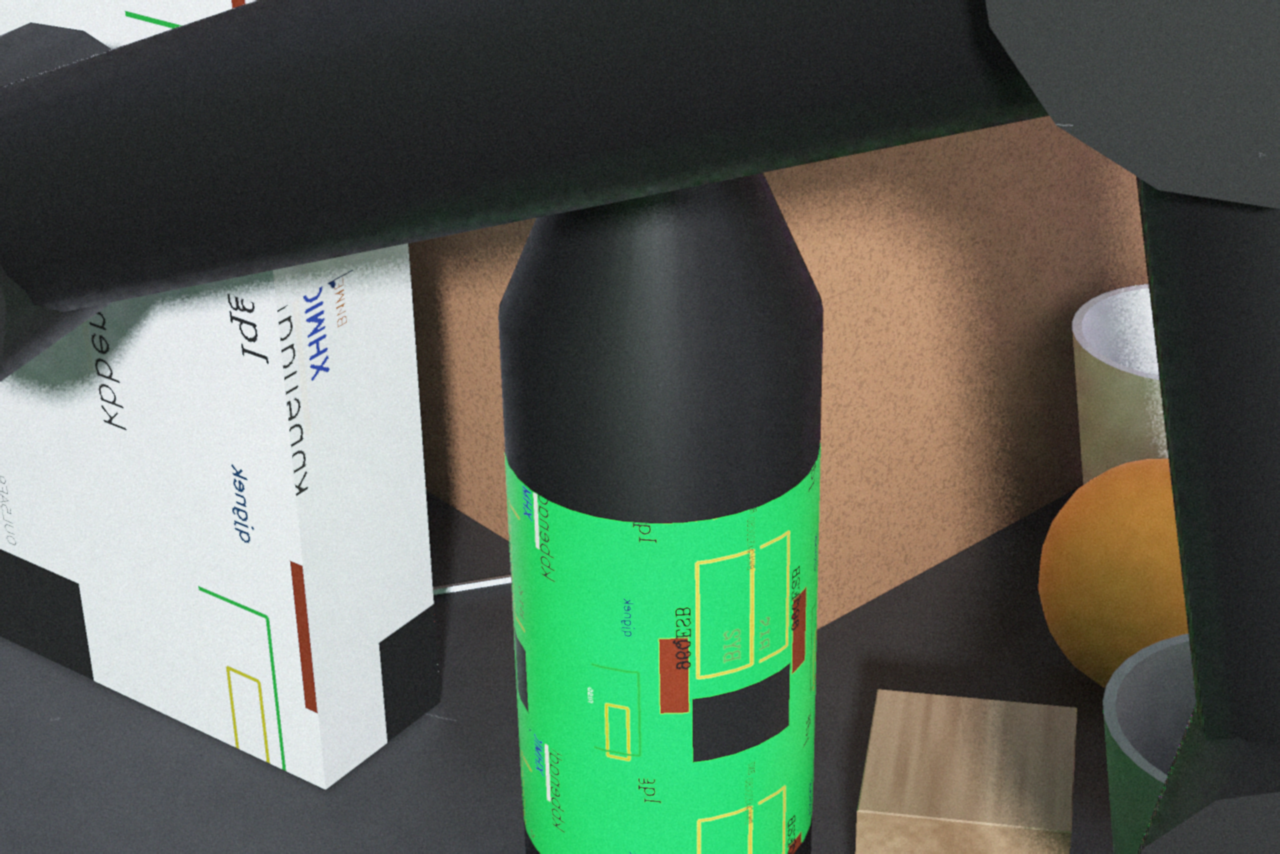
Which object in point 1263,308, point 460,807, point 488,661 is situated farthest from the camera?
point 488,661

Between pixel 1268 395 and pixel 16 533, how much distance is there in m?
0.506

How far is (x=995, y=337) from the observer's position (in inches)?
30.62

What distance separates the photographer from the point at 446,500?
2.763 ft

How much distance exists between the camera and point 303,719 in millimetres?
691

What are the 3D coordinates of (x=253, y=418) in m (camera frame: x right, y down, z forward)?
(-0.105, -0.002, 0.647)

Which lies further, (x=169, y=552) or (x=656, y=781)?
(x=169, y=552)

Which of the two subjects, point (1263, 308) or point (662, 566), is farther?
point (662, 566)

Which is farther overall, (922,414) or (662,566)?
(922,414)

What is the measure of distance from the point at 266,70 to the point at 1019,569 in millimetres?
430

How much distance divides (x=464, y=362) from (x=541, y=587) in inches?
9.71

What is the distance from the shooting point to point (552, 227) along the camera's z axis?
1.751 ft

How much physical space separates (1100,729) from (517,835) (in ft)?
0.592

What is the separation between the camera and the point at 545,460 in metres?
0.546

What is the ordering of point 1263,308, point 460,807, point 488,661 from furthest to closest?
1. point 488,661
2. point 460,807
3. point 1263,308

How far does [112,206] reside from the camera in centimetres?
47.4

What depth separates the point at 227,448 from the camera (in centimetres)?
66.0

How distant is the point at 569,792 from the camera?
1.933 ft

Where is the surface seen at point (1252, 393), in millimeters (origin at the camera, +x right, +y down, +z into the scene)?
(83, -5, 322)

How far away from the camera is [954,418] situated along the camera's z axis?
2.554 feet

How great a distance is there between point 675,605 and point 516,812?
161 millimetres

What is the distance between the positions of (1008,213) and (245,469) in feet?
0.852

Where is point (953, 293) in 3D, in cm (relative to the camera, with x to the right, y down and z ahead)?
(9.9, -4.2, 75.4)
